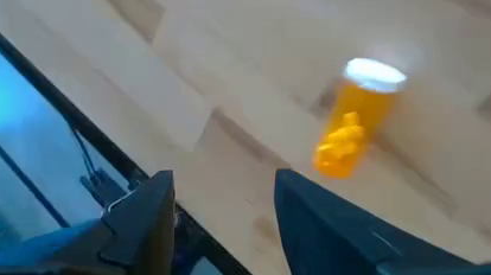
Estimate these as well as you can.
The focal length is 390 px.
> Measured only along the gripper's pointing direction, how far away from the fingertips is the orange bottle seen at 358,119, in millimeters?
Approximately 100mm.
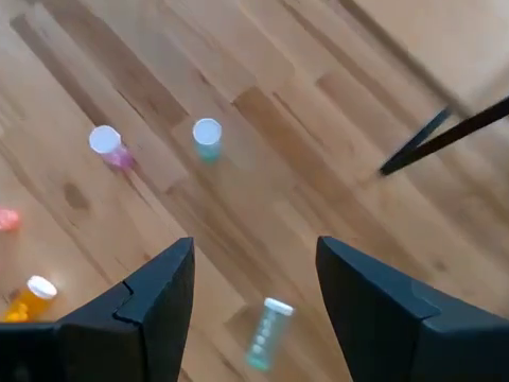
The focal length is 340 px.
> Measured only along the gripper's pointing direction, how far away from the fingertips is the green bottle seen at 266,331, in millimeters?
Approximately 182mm.
